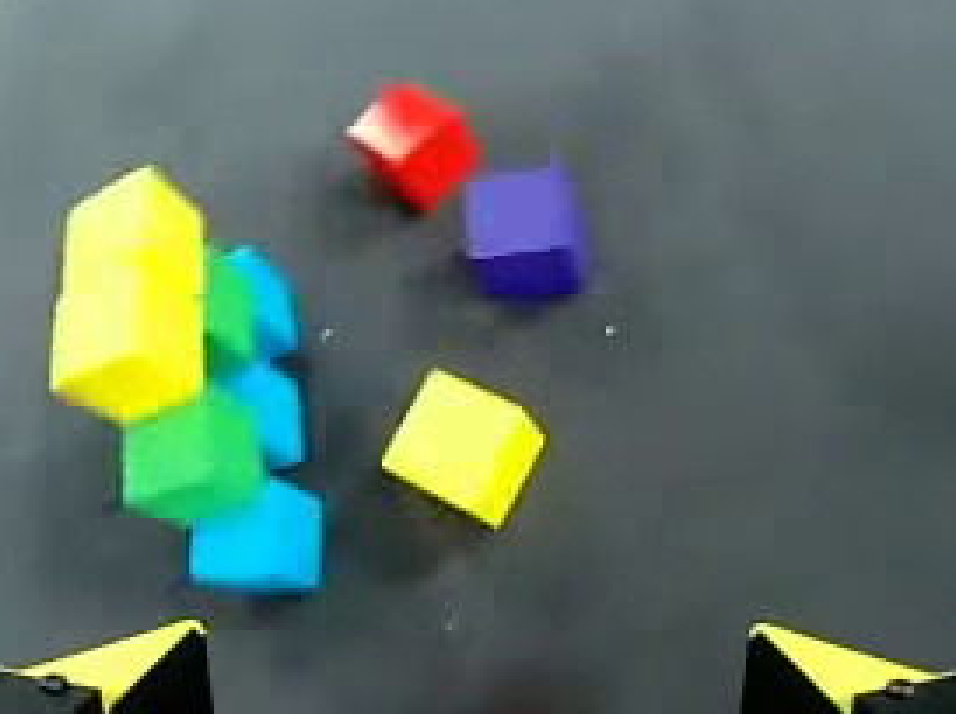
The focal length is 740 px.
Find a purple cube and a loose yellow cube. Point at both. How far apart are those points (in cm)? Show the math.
Purple cube: at (527, 229), depth: about 21.8 cm
Loose yellow cube: at (463, 442), depth: about 19.9 cm
Difference across the image: about 6.4 cm
Depth difference = 21.8 - 19.9 = 1.9 cm
Total distance = sqrt(difference across the image^2 + depth difference^2) = sqrt(6.4^2 + 1.9^2) = 6.7 cm
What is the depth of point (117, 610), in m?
0.248
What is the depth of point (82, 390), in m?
0.178
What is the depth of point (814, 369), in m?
0.205
